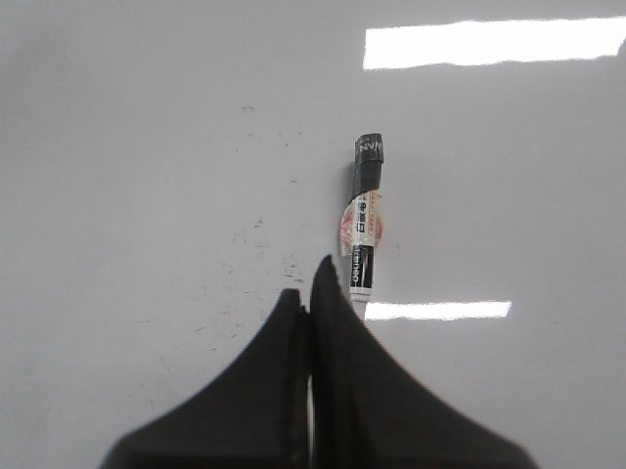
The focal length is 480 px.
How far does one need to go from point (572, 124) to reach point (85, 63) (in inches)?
14.91

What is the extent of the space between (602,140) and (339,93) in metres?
0.200

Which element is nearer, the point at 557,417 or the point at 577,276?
the point at 557,417

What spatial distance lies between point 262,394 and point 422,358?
0.903 ft

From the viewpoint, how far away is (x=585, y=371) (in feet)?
1.059

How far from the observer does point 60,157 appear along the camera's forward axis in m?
0.362

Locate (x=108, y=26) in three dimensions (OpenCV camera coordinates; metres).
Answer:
(-0.165, -0.149, 0.387)

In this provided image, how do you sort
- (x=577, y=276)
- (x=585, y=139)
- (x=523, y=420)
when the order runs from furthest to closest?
(x=585, y=139)
(x=577, y=276)
(x=523, y=420)

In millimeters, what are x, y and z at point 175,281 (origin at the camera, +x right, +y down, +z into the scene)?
(-97, 49, 339)

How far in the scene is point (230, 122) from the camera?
0.368 meters

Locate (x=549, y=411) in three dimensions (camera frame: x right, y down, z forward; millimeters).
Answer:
(154, 130, 317)

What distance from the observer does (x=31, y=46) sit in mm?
384

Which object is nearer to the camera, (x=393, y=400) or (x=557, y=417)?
(x=393, y=400)

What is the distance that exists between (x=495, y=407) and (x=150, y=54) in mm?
361

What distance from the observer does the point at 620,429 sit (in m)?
0.313

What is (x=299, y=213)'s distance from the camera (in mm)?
351

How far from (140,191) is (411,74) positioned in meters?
0.225

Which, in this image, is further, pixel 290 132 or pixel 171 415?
pixel 290 132

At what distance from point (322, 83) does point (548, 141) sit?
176mm

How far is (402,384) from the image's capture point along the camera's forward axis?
3.05 inches

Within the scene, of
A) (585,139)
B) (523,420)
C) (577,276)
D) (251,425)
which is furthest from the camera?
(585,139)

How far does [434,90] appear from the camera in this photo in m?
0.373

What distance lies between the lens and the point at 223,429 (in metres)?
0.061
